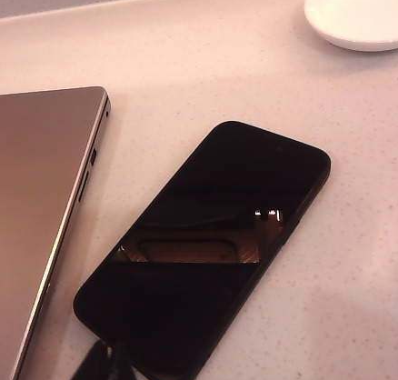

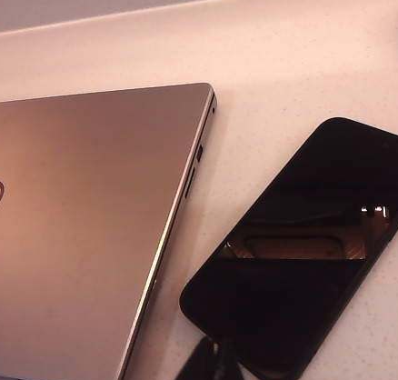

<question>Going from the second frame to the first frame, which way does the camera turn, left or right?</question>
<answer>right</answer>
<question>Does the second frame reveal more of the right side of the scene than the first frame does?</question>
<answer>no</answer>
